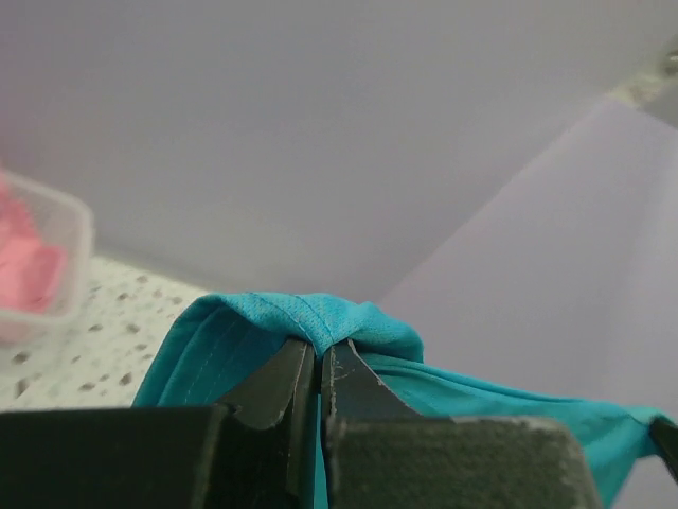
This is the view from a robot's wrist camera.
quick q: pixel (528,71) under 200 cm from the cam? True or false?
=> True.
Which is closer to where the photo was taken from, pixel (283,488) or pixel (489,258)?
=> Pixel (283,488).
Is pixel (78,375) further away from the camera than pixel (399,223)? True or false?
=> False.
